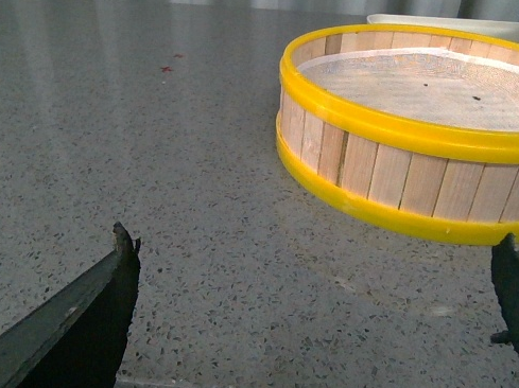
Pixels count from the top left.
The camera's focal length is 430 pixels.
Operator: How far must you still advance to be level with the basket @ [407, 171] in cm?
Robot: 10.8 centimeters
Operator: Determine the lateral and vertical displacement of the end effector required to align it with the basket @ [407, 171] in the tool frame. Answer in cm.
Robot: right 5.9 centimeters / down 3.9 centimeters
